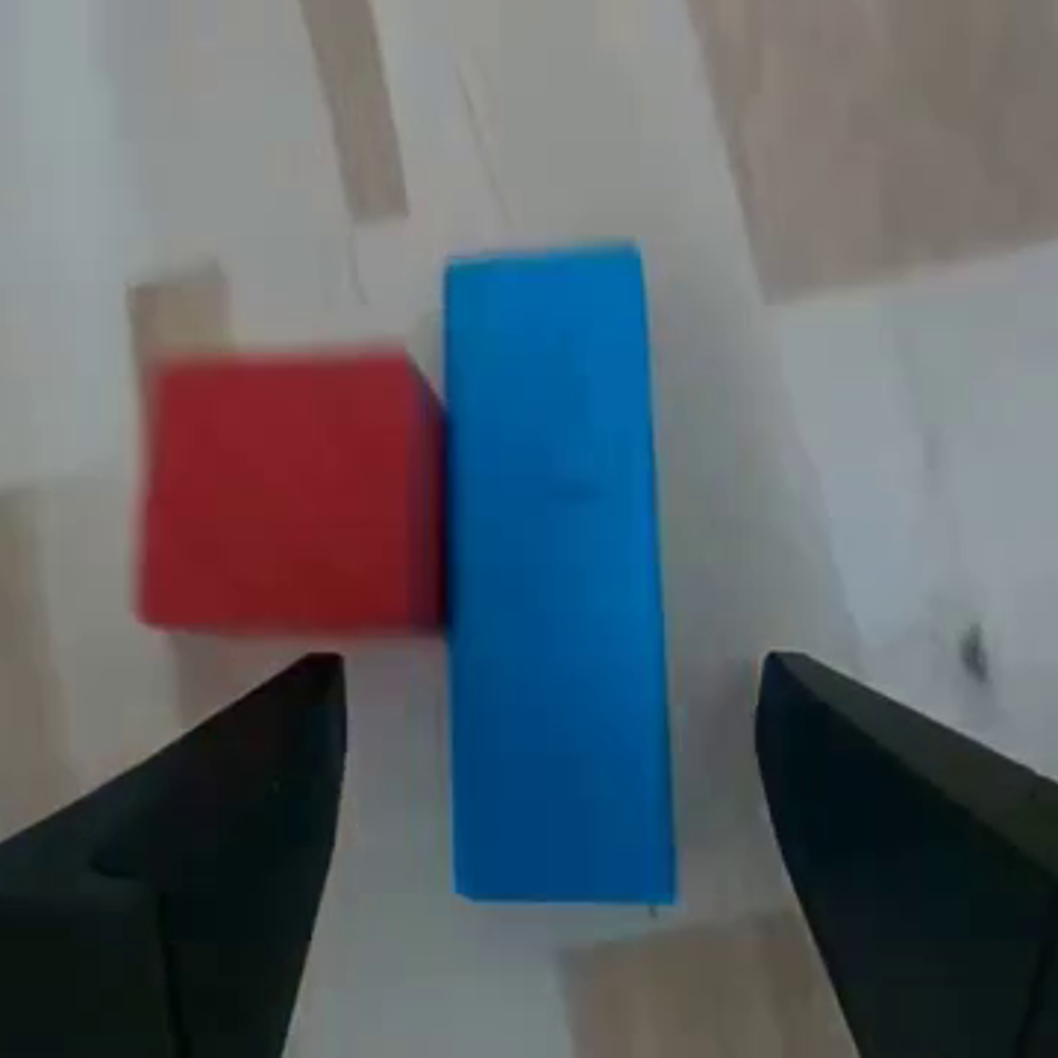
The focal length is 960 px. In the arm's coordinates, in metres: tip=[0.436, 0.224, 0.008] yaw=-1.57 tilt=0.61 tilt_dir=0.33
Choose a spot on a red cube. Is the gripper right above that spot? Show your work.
Red cube: at (289, 492)
Where the gripper would land: (564, 699)
Offset right in the picture ≈ -0.026 m
Offset up in the picture ≈ 0.021 m
Picture right, in the arm's axes = (cos(yaw), sin(yaw)) = (cos(-1.57), sin(-1.57)) = (0.001, -1.000)
Picture up, in the arm's axes = (-sin(yaw), cos(yaw)) = (1.000, 0.001)
Move = offset right * picture right + offset up * picture up = -0.026 * (0.001, -1.000) + 0.021 * (1.000, 0.001) = (0.021, 0.026) m
Target = tip + move = (0.436, 0.224) + (0.021, 0.026) = (0.457, 0.250) m
Distance to move = sqrt(0.021^2 + 0.026^2) = 0.033 m
Lined up (within 0.02 m)? 0.033 >= 0.02, so no
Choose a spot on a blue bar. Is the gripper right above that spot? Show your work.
Blue bar: at (548, 577)
Where the gripper would land: (564, 699)
Offset right in the picture ≈ -0.001 m
Offset up in the picture ≈ 0.014 m
Picture right, in the arm's axes = (cos(yaw), sin(yaw)) = (cos(-1.57), sin(-1.57)) = (0.001, -1.000)
Picture up, in the arm's axes = (-sin(yaw), cos(yaw)) = (1.000, 0.001)
Move = offset right * picture right + offset up * picture up = -0.001 * (0.001, -1.000) + 0.014 * (1.000, 0.001) = (0.014, 0.001) m
Target = tip + move = (0.436, 0.224) + (0.014, 0.001) = (0.450, 0.225) m
Distance to move = sqrt(0.014^2 + 0.001^2) = 0.014 m
Lined up (within 0.02 m)? 0.014 < 0.02, so yes
